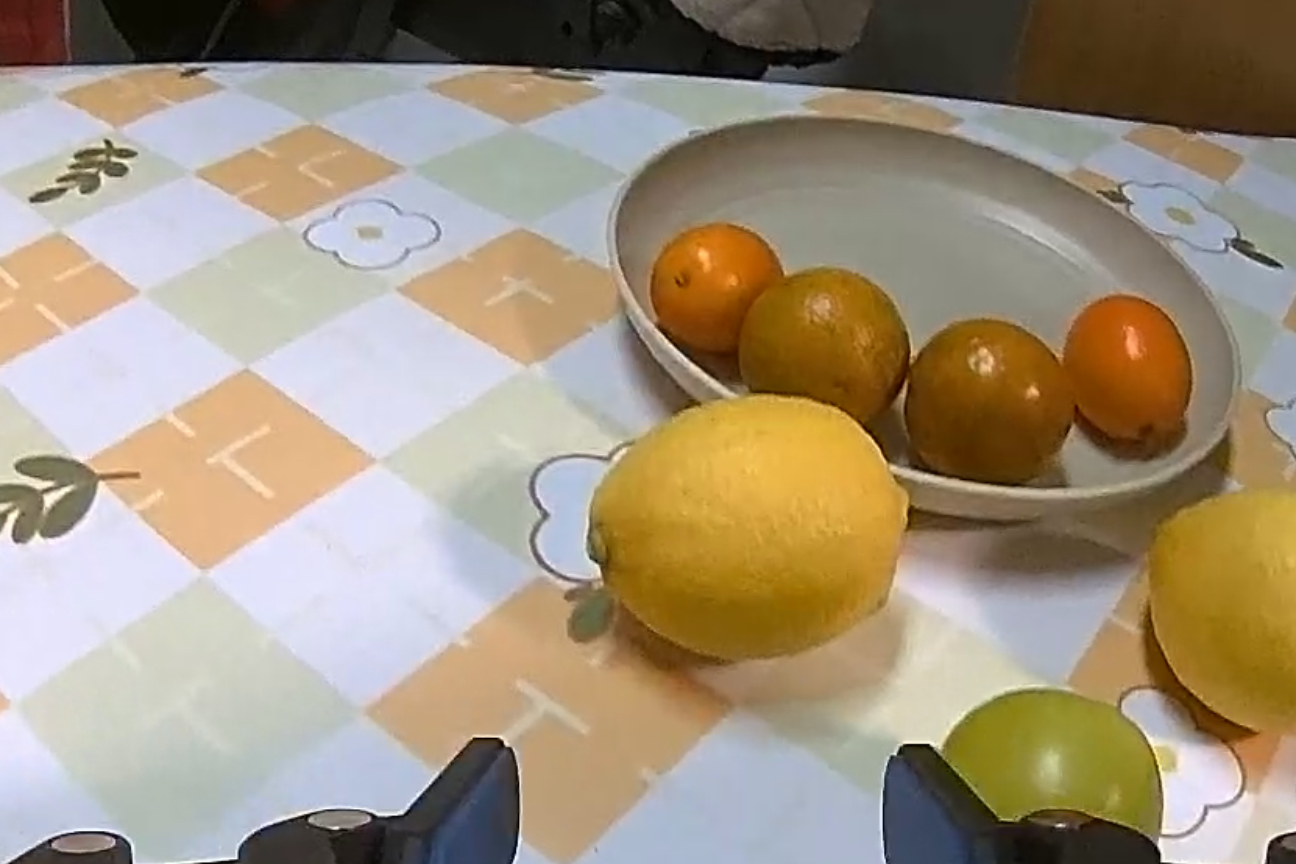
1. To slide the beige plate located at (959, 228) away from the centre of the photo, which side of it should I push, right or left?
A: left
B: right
A: left
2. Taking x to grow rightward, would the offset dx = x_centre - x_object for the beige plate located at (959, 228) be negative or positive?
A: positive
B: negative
B: negative
